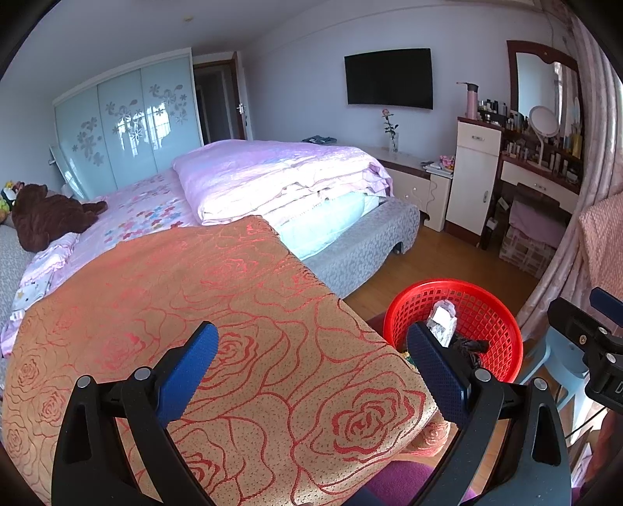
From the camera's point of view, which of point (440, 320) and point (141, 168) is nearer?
point (440, 320)

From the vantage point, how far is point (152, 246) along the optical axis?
0.404 metres

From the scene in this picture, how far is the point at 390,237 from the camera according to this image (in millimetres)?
1090

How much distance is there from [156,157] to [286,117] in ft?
6.536

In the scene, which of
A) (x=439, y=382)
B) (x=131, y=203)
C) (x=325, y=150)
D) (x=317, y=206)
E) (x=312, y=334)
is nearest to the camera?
(x=439, y=382)

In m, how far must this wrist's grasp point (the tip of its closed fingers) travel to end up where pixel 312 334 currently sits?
0.102

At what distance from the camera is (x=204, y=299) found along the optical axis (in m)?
0.271

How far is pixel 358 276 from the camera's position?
3.420 feet

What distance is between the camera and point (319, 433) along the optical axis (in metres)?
0.145

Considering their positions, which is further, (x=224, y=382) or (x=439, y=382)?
(x=224, y=382)

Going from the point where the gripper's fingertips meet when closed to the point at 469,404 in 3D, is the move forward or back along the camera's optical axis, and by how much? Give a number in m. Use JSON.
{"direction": "back", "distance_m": 0.077}

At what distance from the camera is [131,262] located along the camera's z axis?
351 mm

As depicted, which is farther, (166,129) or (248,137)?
(248,137)

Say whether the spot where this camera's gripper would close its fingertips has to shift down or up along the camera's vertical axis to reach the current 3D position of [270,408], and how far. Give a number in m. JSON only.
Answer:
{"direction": "down", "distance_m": 0.084}

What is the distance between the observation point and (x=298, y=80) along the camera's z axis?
240.0cm

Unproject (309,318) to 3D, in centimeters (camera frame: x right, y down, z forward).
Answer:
(-0.2, 6.1, 24.1)

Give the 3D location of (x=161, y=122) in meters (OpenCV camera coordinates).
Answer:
(-2.162, -1.969, 2.550)

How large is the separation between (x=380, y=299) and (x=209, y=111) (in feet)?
12.889

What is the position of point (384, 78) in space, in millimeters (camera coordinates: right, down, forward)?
(624, -1529, 1541)

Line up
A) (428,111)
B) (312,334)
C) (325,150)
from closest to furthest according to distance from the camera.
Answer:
(312,334), (325,150), (428,111)

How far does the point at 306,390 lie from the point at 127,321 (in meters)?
0.243

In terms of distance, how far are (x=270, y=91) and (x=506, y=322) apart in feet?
12.633

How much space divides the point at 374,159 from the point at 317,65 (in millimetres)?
1987

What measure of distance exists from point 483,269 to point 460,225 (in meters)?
0.359

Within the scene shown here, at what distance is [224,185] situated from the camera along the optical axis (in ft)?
2.398

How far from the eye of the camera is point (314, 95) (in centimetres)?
234.8

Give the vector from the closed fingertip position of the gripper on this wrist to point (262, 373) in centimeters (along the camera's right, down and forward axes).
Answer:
(-4.3, 6.5, 6.0)
